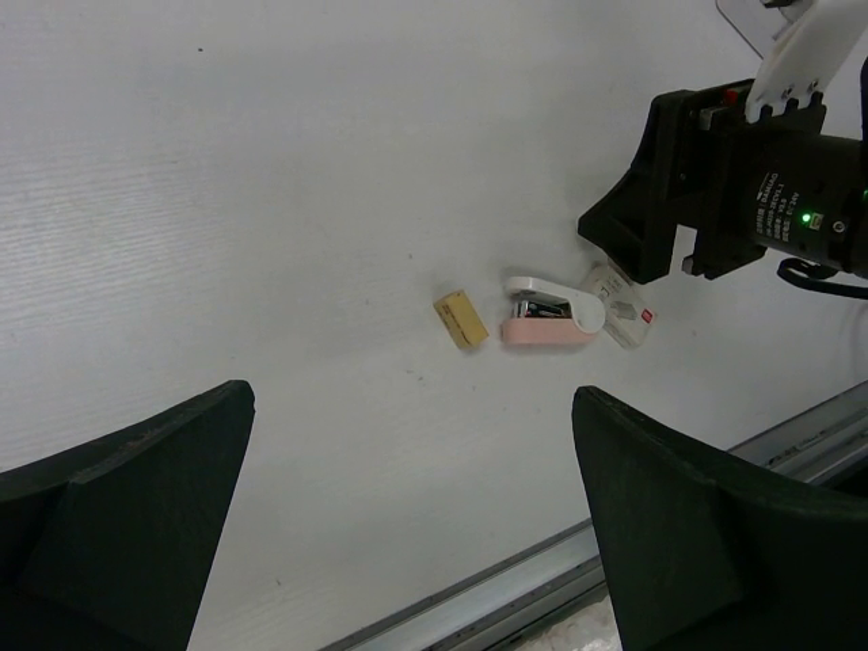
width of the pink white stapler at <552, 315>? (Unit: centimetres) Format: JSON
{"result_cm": 3.7}
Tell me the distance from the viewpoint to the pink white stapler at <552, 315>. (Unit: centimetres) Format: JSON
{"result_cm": 32.9}
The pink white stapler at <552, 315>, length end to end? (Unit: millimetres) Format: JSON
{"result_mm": 58}
